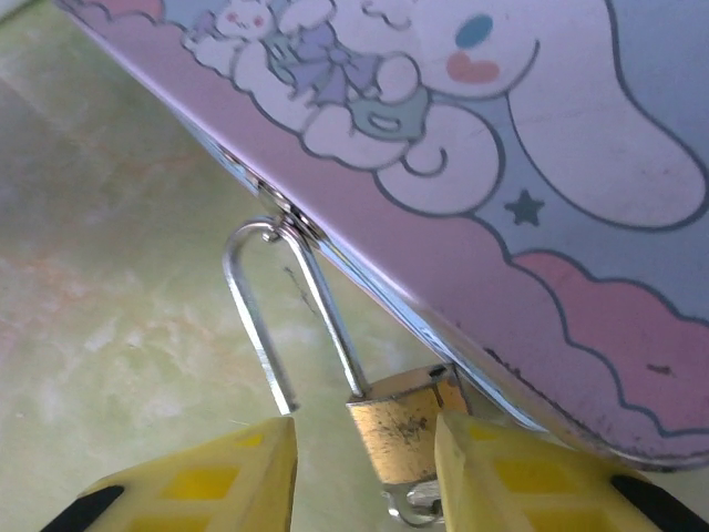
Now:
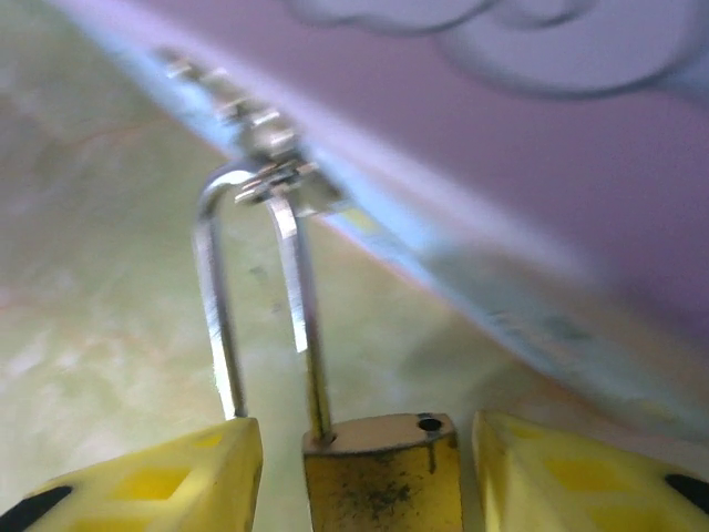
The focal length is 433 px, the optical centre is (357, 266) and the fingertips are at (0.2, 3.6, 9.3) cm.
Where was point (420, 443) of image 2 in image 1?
[426, 386]
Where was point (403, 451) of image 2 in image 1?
[414, 393]
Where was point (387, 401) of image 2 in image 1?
[389, 366]
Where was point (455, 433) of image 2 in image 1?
[452, 376]
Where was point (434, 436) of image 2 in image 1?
[436, 379]
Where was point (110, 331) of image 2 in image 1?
[168, 317]
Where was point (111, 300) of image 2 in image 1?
[168, 293]
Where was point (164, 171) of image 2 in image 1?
[211, 193]
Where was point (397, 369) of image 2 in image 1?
[394, 342]
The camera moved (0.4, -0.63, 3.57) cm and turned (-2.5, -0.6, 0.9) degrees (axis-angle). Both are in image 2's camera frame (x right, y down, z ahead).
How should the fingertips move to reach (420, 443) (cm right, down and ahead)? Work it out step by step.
Same point in image 1: (426, 386)
Lens distortion: small
Corrected for the turn = (426, 386) rotated by (2.5, 0.6, -0.9) degrees = (432, 365)
Disparity in y = 365 - 443 = -78 px
Pixels from centre = 365 - 266 = 99 px
Depth = (focal length * move down - pixels from centre * move ahead) / disparity = (433 * (-0.63) - 99 * 3.57) / (-78) = (-272.79 - 353.43) / (-78) = -626.22 / (-78) = 8.0 cm
Right of the camera = (x - centre x) * depth / focal length = (420 - 357) * 8.0 / 433 = 1.2 cm
Down from the camera = (y - centre y) * depth / focal length = (443 - 266) * 8.0 / 433 = 3.3 cm
From the fingertips = (right, down, depth) - fingertips = (1.2, 3.3, 8.0) - (0.2, 3.6, 9.3) = (1.0, -0.3, -1.3) cm
Between the fingers? yes
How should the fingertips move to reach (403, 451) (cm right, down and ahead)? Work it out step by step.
Same point in image 1: (414, 393)
Lens distortion: small
Corrected for the turn = (414, 393) rotated by (2.5, 0.6, -0.9) degrees = (420, 372)
Disparity in y = 372 - 451 = -79 px
Pixels from centre = 372 - 266 = 106 px
Depth = (focal length * move down - pixels from centre * move ahead) / disparity = (433 * (-0.63) - 106 * 3.57) / (-79) = (-272.79 - 378.42) / (-79) = -651.21 / (-79) = 8.2 cm
Right of the camera = (x - centre x) * depth / focal length = (403 - 357) * 8.2 / 433 = 0.9 cm
Down from the camera = (y - centre y) * depth / focal length = (451 - 266) * 8.2 / 433 = 3.5 cm
From the fingertips = (right, down, depth) - fingertips = (0.9, 3.5, 8.2) - (0.2, 3.6, 9.3) = (0.7, -0.1, -1.1) cm
Between the fingers? yes
